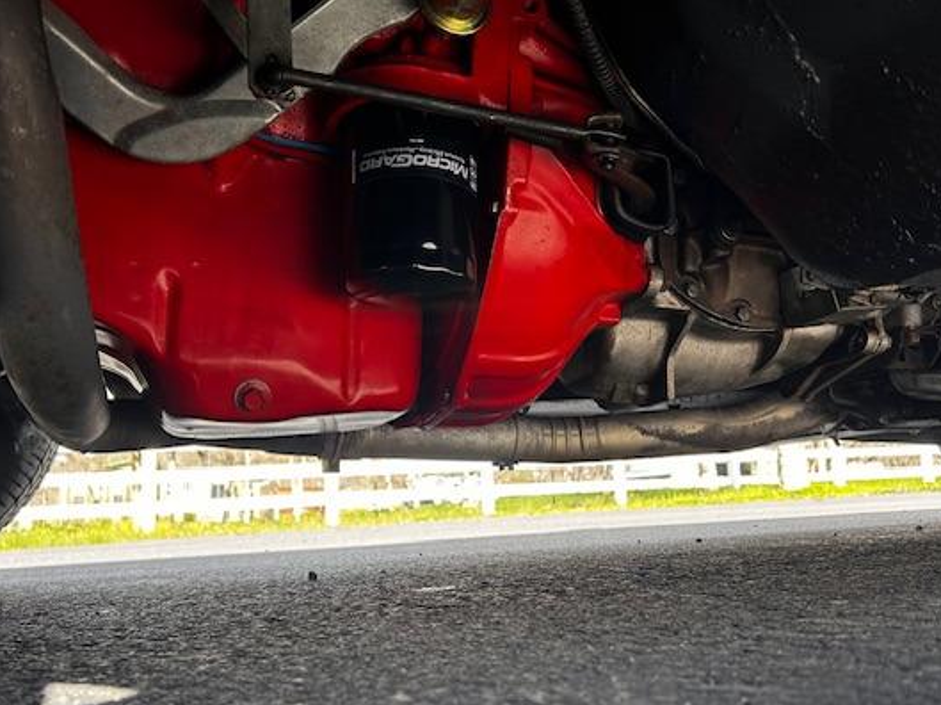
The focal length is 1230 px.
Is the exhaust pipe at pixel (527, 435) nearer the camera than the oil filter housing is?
Nope
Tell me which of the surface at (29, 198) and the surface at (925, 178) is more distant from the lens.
Probably the surface at (925, 178).
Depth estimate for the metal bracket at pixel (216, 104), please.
75.6 cm from the camera.
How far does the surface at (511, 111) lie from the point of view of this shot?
Around 84.7 cm.
